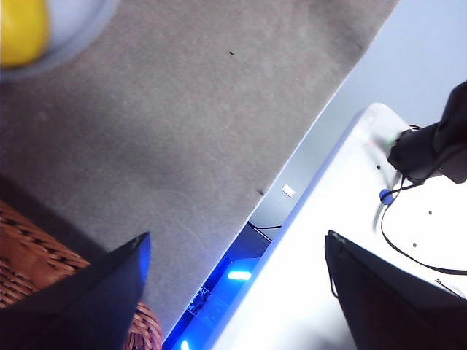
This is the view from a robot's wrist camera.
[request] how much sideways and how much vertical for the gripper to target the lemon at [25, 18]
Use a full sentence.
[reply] Move 14.6 centimeters to the left and 9.3 centimeters up to align with the lemon at [25, 18].
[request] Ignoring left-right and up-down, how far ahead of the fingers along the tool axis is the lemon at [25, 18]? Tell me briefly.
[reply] Estimated 13.5 centimeters.
